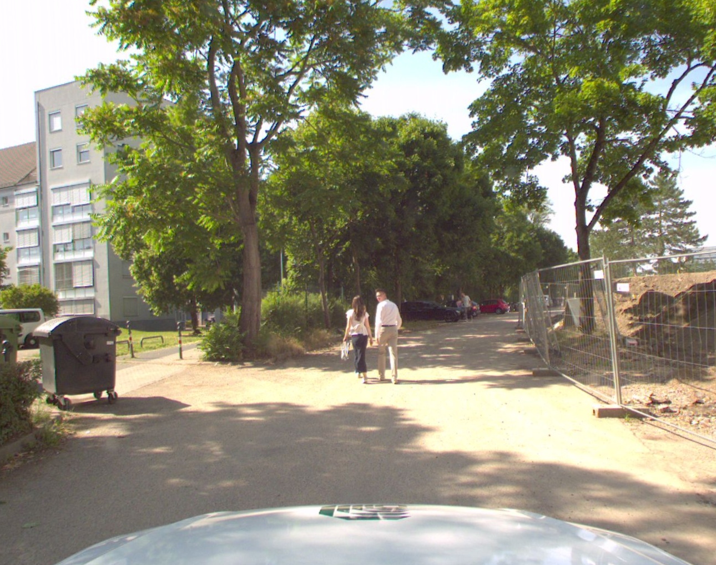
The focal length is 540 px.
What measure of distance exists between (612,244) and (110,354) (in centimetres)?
7110

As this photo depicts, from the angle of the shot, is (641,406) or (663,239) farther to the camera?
(663,239)

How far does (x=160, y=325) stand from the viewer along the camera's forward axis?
4599 cm

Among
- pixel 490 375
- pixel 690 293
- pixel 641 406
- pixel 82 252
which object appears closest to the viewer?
pixel 641 406

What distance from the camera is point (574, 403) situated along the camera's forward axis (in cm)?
748

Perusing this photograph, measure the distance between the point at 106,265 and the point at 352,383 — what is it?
123 feet

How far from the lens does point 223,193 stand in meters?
14.2

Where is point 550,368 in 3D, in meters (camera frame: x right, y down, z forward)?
(3.59, 1.61, 10.08)

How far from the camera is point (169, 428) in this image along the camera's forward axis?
22.1ft

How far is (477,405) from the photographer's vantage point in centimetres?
763

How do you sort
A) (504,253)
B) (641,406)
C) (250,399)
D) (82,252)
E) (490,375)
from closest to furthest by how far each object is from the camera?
1. (641,406)
2. (250,399)
3. (490,375)
4. (82,252)
5. (504,253)

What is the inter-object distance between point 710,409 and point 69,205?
4665cm

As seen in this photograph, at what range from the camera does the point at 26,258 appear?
4532 cm

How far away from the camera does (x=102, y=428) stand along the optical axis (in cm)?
681

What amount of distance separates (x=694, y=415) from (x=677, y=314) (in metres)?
10.9

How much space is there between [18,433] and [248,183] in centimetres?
921

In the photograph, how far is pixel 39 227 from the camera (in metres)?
44.7

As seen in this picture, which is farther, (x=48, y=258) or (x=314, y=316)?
(x=48, y=258)

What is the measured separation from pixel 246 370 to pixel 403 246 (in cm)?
1685

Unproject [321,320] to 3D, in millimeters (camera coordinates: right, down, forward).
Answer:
(-1545, 1552, 21943)

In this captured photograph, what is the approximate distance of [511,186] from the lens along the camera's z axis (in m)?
18.3

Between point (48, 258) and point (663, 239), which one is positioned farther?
point (663, 239)

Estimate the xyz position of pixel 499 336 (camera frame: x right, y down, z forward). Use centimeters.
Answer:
(500, 192, 1917)
